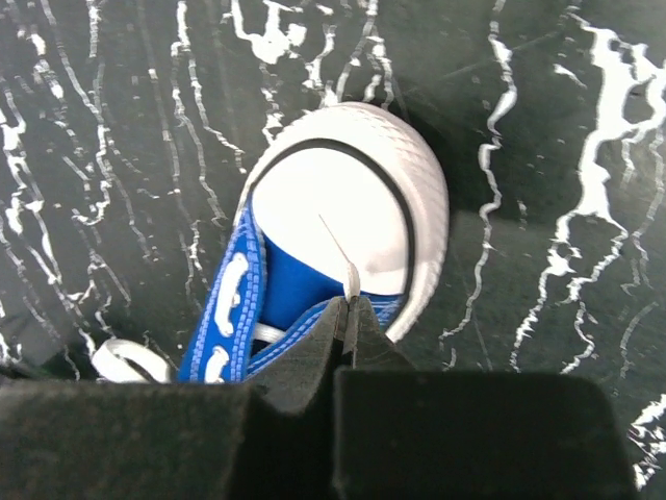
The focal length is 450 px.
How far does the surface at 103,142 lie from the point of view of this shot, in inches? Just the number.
9.9

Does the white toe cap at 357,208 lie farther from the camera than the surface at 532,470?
yes

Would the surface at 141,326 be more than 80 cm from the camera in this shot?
no

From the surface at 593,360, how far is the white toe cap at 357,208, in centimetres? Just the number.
12.8

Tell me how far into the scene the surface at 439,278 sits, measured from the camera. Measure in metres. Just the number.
0.202

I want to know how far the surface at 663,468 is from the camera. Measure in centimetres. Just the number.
20.0

